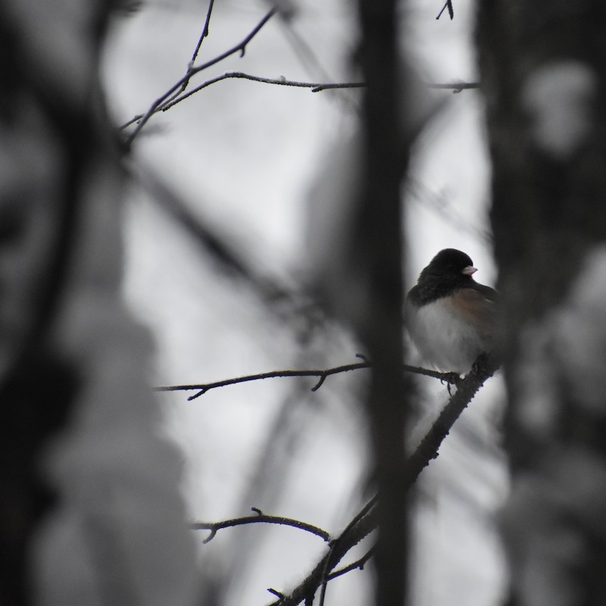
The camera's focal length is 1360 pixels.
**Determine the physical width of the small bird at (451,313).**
0.065 m.

